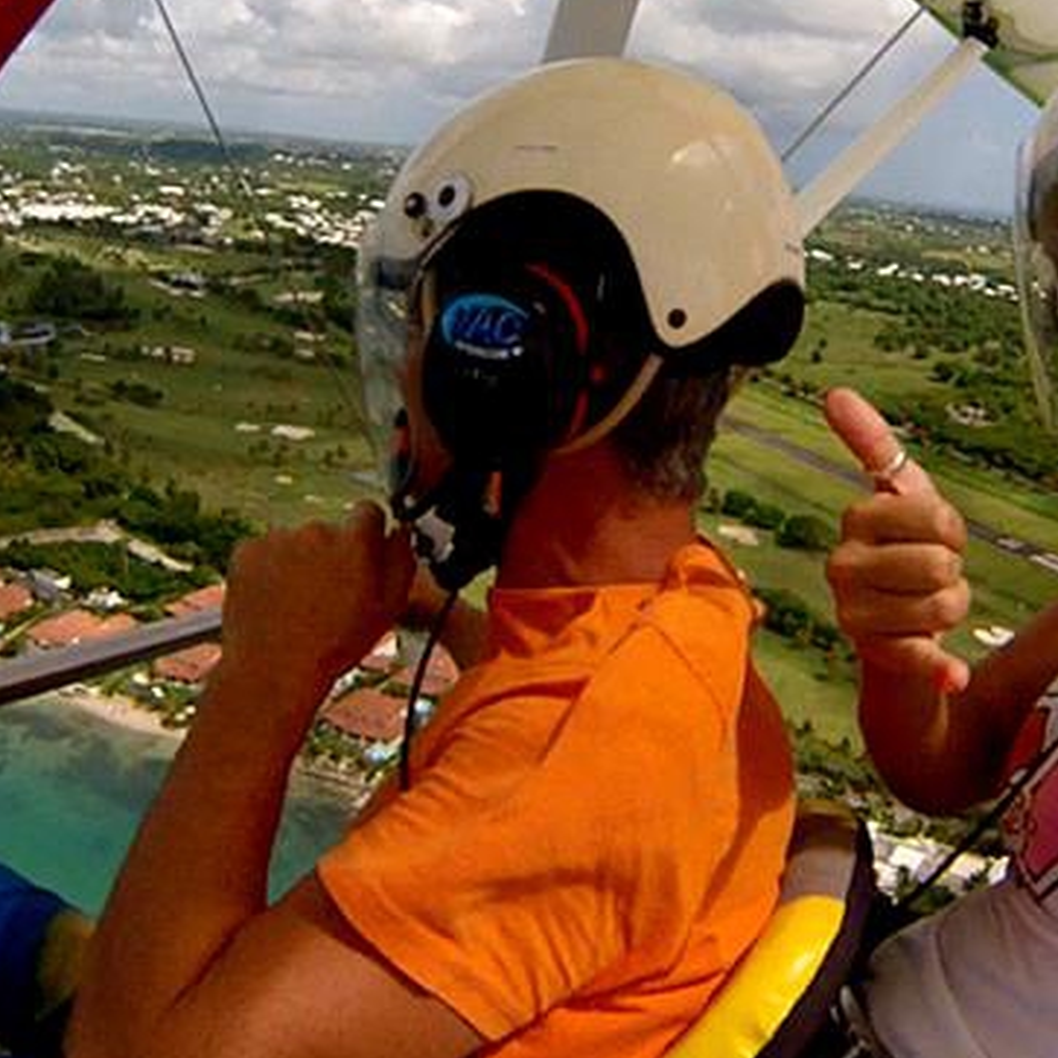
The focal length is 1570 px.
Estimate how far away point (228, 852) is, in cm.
84.3
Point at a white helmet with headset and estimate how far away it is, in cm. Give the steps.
Pixel: (566, 275)
Edge pixels: (386, 444), (735, 106)
Span in pixels = sqrt((735 - 386)^2 + (444 - 106)^2) = 486 px
True span ≈ 29.9 cm
Depth = focal length * true span / span in pixels = 1570 * 29.9 / 486 = 96.6 cm
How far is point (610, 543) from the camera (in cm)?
99.2
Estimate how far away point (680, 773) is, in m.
0.868
